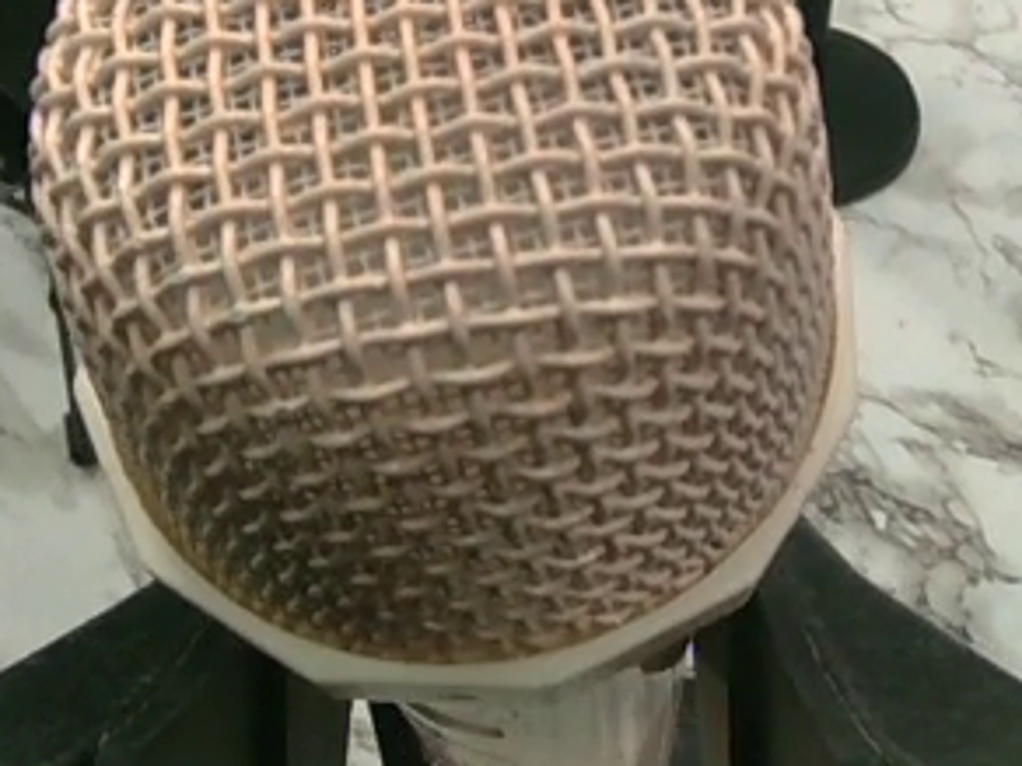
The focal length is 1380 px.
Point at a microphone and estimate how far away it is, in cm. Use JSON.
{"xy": [428, 169], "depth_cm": 6.4}
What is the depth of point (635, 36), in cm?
6.8
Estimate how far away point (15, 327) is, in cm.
58.8
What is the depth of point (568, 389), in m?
0.065
